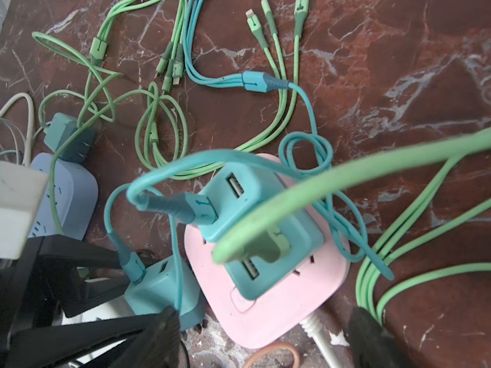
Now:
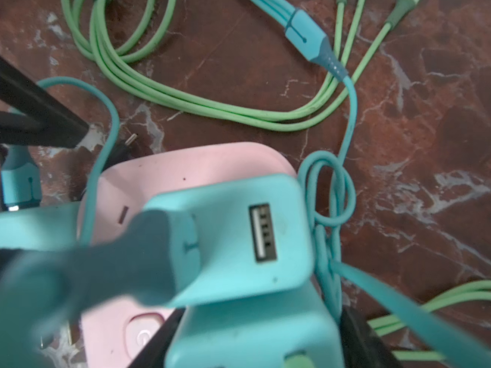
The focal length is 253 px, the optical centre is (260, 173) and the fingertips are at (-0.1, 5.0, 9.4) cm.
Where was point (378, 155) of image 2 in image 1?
[337, 111]
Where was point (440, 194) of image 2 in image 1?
[396, 103]
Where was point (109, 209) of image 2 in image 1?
[197, 241]
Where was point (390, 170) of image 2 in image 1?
[350, 114]
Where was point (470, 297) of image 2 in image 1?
[464, 154]
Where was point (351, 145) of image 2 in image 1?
[317, 118]
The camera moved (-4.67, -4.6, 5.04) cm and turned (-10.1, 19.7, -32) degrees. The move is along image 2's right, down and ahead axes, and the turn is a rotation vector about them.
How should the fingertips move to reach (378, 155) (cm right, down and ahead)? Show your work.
In image 1: (337, 111)
Lens distortion: small
With the camera's turn undone = (337, 111) rotated by (10.1, -19.7, 32) degrees = (286, 96)
Shift in x = 286 - 378 = -92 px
Pixels from centre = 286 - 260 = 26 px
Depth = (focal length · move right - pixels from centre · move ahead) / shift = (253 · (-4.67) - 26 · 5.04) / (-92) = (-1181.51 - 131.04) / (-92) = -1312.55 / (-92) = 14.3 cm
Right of the camera = (x - centre x) · depth / focal length = (378 - 260) · 14.3 / 253 = 6.7 cm
Down from the camera = (y - centre y) · depth / focal length = (155 - 173) · 14.3 / 253 = -1.0 cm
Offset = (right, down, depth) - fingertips = (6.7, -1.0, 14.3) - (-0.1, 5.0, 9.4) = (6.8, -6.0, 4.9) cm
Would the fingertips close on that exact spot? no
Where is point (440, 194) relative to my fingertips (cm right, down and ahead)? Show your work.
In image 1: (396, 103)
Lens distortion: small
With the camera's turn undone = (396, 103) rotated by (10.1, -19.7, 32) degrees = (330, 122)
Shift in x = 330 - 440 = -110 px
Pixels from centre = 330 - 260 = 70 px
Depth = (focal length · move right - pixels from centre · move ahead) / shift = (253 · (-4.67) - 70 · 5.04) / (-110) = (-1181.51 - 352.8) / (-110) = -1534.31 / (-110) = 13.9 cm
Right of the camera = (x - centre x) · depth / focal length = (440 - 260) · 13.9 / 253 = 9.9 cm
Down from the camera = (y - centre y) · depth / focal length = (194 - 173) · 13.9 / 253 = 1.2 cm
Offset = (right, down, depth) - fingertips = (9.9, 1.2, 13.9) - (-0.1, 5.0, 9.4) = (10.0, -3.8, 4.5) cm
Would the fingertips close on that exact spot? no
